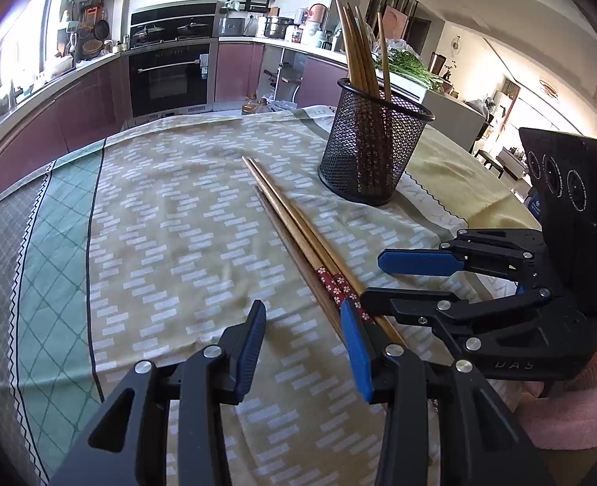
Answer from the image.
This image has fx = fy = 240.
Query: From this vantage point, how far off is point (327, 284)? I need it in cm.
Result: 14.5 cm
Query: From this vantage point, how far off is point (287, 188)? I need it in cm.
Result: 20.8 cm
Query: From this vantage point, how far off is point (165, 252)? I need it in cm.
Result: 14.2 cm
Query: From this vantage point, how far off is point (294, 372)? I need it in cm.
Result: 11.1 cm
